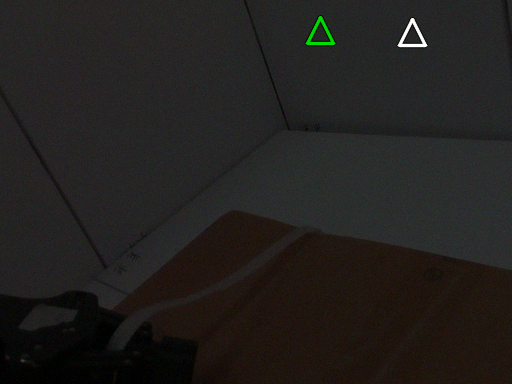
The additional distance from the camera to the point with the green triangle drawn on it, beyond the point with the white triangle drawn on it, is 119 mm.
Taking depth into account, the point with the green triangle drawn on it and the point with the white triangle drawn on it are 163 mm apart.
